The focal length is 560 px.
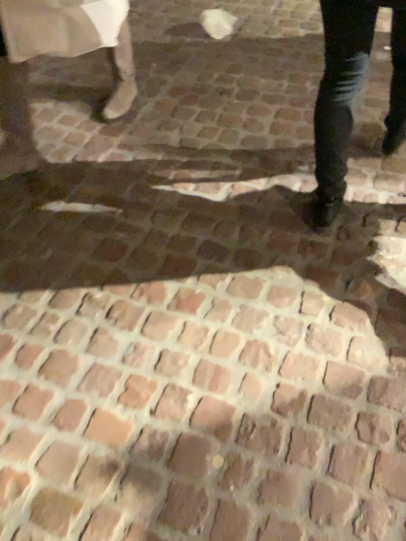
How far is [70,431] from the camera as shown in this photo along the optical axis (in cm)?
140

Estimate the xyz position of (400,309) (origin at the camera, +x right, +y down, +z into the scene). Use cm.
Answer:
(56, 11, 159)

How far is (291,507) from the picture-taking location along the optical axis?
4.06 ft

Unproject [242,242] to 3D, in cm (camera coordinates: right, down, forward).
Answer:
(13, -9, 181)

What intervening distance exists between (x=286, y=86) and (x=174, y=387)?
159 centimetres

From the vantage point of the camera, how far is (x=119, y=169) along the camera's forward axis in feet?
6.96

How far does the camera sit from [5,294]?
5.65 feet

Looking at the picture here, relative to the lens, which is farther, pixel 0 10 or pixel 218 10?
pixel 218 10

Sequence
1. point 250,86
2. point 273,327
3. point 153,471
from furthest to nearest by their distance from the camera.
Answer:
1. point 250,86
2. point 273,327
3. point 153,471

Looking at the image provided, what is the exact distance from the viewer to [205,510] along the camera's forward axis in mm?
1245

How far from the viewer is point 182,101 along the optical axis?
243 centimetres

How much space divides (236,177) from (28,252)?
0.78 m

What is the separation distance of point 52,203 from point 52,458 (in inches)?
37.9

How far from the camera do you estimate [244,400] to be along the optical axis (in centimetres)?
142

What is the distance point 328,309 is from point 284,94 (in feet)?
3.99

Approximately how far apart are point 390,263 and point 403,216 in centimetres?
24

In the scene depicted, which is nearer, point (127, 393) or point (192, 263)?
point (127, 393)

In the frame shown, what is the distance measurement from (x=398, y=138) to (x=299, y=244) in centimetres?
50

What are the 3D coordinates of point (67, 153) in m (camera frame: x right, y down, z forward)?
(-0.53, -0.46, 2.19)

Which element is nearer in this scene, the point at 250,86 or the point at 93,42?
the point at 93,42

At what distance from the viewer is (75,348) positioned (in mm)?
1565

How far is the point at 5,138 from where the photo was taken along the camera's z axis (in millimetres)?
1955

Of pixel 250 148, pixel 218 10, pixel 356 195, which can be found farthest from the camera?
pixel 218 10
